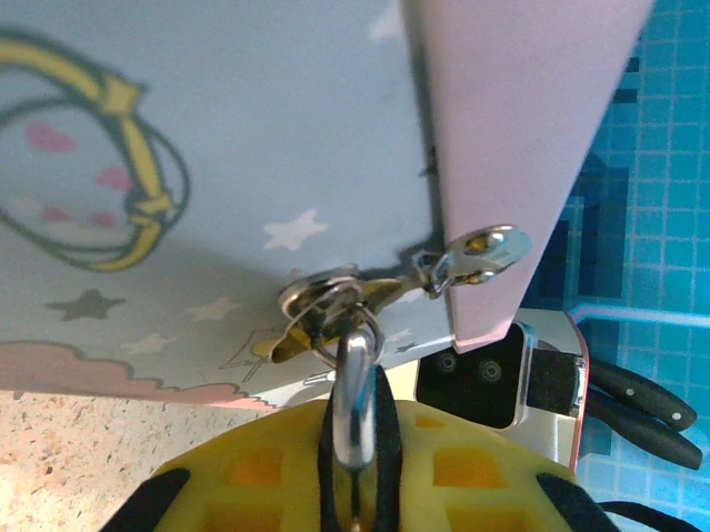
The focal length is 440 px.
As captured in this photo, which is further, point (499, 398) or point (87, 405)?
point (499, 398)

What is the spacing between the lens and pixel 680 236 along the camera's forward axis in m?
0.56

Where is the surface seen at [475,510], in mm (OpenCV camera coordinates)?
(16, 33, 58)

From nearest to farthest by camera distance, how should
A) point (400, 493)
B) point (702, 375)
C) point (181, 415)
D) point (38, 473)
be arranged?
point (400, 493) → point (38, 473) → point (181, 415) → point (702, 375)

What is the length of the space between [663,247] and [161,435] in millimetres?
624

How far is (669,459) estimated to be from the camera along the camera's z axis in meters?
0.40

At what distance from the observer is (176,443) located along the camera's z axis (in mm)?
183

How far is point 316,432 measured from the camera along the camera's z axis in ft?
0.25

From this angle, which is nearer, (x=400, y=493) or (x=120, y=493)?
(x=400, y=493)

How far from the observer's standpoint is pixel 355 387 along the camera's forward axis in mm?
64

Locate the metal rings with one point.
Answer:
[327, 301]

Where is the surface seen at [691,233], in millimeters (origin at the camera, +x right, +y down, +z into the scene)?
(431, -41, 555)

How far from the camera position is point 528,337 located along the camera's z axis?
17.1 centimetres

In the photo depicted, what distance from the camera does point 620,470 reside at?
0.53 meters

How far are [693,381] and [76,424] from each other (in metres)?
0.66

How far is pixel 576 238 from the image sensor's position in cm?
59.4

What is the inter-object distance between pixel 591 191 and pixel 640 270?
0.398 ft

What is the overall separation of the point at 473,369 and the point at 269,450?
12.6 centimetres
